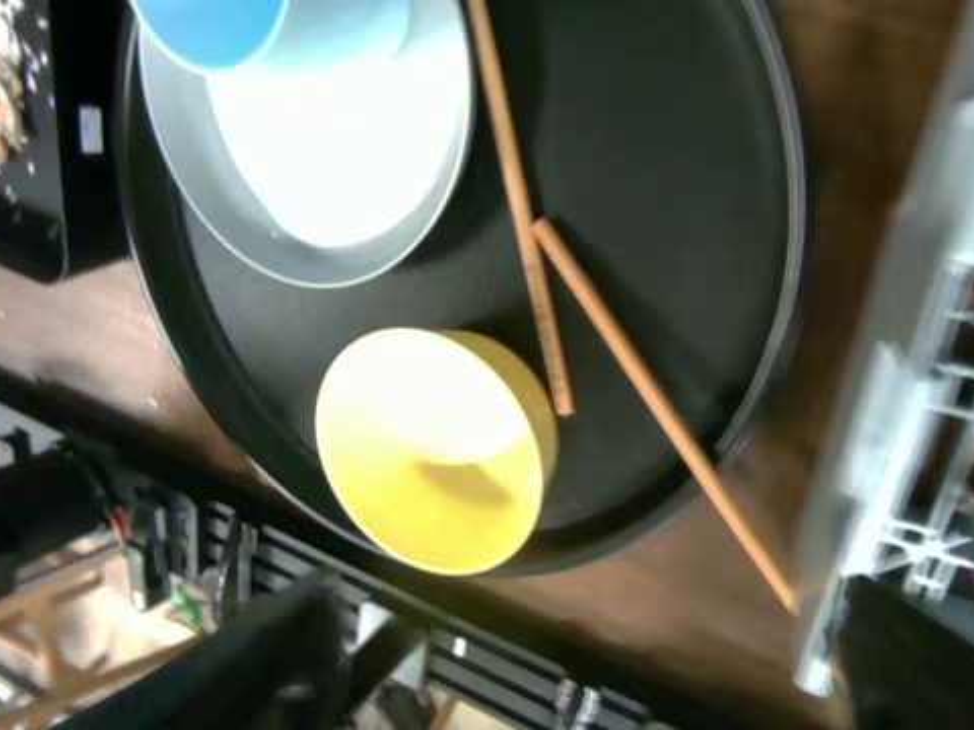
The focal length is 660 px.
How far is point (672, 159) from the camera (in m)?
0.273
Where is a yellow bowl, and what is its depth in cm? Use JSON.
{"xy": [437, 422], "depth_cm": 35.0}
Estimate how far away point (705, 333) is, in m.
0.288
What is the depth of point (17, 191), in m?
0.420
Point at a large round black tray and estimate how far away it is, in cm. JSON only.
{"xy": [648, 82], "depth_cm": 26.7}
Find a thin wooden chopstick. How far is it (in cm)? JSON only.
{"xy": [548, 240], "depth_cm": 29.5}
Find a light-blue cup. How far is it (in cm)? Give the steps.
Location: (216, 33)
Opposite edges: (153, 36), (402, 36)
Size in pixels = 402 − 153 = 249 px
Actual size ≈ 9.4 cm
Depth = focal length × actual size ÷ size in pixels = 660 × 9.4 ÷ 249 = 24.9 cm
